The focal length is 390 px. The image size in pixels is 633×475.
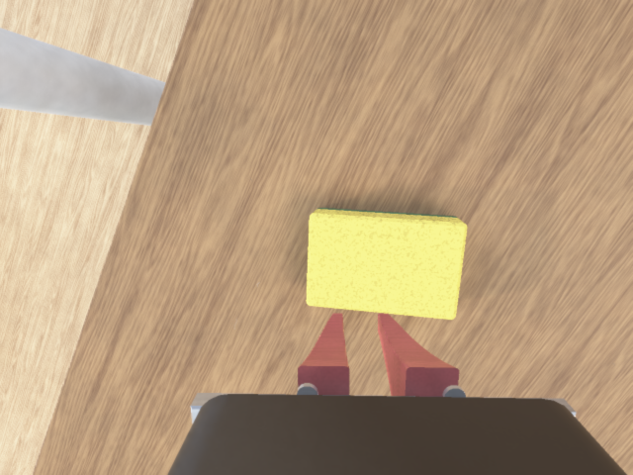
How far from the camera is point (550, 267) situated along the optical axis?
0.261 metres

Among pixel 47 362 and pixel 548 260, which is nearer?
pixel 548 260

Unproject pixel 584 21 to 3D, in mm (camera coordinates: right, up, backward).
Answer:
(158, 128, -229)

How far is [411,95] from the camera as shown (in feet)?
0.826

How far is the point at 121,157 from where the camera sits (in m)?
1.294

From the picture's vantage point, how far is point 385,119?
257mm

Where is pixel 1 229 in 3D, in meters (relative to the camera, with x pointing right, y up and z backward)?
(-1.162, 0.031, -1.426)

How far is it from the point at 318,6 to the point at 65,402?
1.278 ft

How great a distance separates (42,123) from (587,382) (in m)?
1.606

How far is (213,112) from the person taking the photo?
0.899 ft

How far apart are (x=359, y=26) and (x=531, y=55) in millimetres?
108

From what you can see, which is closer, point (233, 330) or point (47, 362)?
point (233, 330)

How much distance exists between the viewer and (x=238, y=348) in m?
0.311

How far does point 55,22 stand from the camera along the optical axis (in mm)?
1230

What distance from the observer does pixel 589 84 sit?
0.235m

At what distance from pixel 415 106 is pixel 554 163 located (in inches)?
3.76

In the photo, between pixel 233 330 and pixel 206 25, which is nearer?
pixel 206 25
